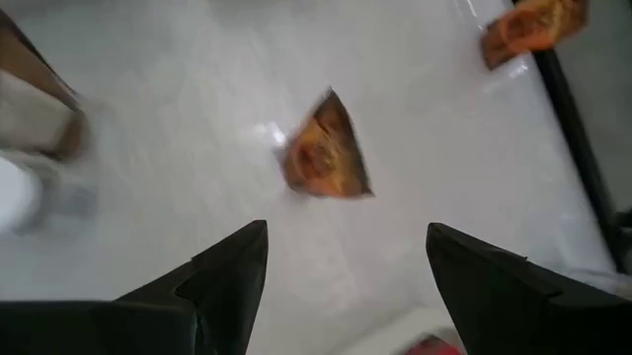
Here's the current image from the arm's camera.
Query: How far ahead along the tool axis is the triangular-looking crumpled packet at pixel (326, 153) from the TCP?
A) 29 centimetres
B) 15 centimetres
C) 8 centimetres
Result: B
